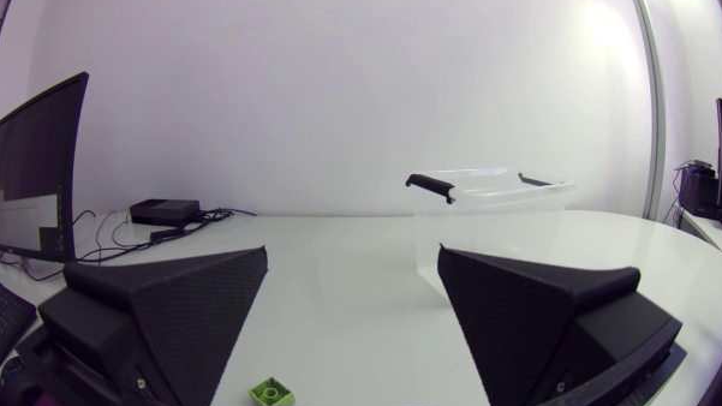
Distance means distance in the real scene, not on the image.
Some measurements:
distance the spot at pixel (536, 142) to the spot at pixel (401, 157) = 18.7in
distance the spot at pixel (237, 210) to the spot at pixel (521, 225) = 30.8in
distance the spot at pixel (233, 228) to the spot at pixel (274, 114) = 13.7in
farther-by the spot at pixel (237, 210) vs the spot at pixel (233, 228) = 4.6in
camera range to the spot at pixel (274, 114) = 29.0in
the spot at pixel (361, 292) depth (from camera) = 16.7in
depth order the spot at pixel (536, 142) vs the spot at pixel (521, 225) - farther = The spot at pixel (536, 142)
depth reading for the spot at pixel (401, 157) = 30.5in
